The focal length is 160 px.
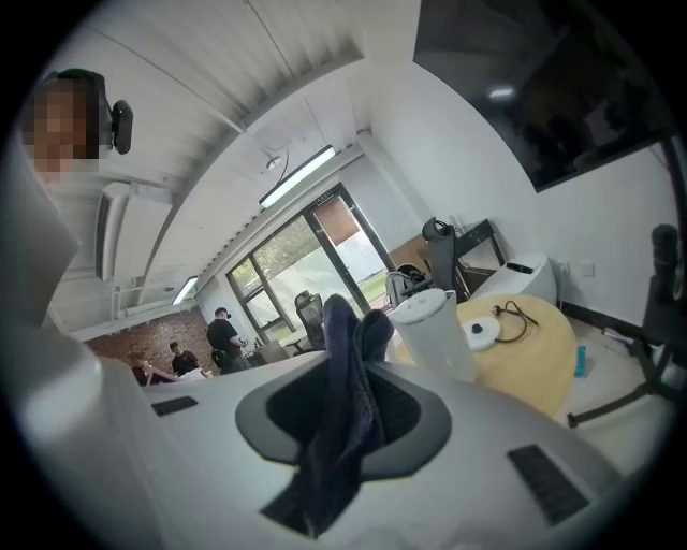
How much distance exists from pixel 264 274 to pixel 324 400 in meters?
3.74

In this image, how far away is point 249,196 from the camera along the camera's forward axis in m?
2.18

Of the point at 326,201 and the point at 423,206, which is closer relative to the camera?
the point at 423,206

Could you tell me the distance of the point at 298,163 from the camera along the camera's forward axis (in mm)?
2154

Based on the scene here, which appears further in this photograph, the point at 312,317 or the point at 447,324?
the point at 312,317

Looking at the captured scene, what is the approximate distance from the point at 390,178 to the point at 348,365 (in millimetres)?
2603

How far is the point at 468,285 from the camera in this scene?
47.55 inches

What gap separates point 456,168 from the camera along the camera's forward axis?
1.07m

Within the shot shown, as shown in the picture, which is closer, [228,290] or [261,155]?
[261,155]

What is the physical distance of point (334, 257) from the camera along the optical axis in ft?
9.94

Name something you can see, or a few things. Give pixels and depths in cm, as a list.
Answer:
- cloth (341, 399): 8.0 cm
- kettle (436, 335): 28.2 cm

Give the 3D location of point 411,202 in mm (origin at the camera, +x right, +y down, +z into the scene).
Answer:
(936, -999, 2092)

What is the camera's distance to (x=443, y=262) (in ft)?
3.73

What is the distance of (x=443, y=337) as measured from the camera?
27.9 cm

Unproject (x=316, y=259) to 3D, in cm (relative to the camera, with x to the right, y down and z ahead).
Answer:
(-57.6, -26.2, 311.1)

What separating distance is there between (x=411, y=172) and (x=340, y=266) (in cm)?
195.2

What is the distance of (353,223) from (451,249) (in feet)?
6.87

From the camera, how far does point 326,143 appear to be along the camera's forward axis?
2027 millimetres
